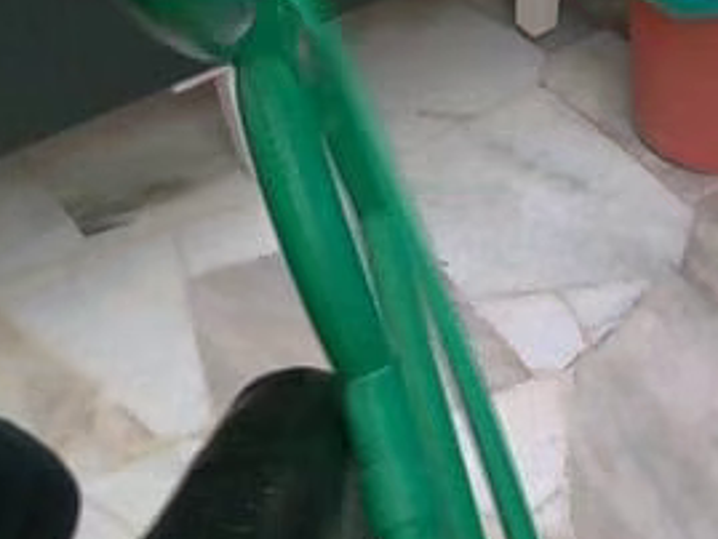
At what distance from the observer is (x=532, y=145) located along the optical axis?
1177 millimetres

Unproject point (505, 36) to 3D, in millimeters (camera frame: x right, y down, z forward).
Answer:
(178, -278, 1295)

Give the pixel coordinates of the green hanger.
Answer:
[399,481]

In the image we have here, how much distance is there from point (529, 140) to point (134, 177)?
0.424m

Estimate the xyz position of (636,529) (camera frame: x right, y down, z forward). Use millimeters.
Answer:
(235, 221, 880)

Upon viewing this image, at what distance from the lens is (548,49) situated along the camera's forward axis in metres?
1.275

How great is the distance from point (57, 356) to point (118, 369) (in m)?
0.063

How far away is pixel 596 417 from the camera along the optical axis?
3.128ft

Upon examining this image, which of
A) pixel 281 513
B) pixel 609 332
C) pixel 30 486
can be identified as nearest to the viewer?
pixel 281 513

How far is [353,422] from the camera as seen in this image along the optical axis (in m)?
0.085

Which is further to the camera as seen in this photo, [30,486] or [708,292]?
[708,292]

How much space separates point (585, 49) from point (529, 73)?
0.081m

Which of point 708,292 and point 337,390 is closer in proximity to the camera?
point 337,390

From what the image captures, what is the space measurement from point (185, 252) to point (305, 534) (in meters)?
1.067

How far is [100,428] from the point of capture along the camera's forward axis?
99.9 centimetres

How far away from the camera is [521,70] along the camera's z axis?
125.6 cm

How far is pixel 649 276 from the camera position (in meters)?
1.049

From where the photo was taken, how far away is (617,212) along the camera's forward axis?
43.58 inches
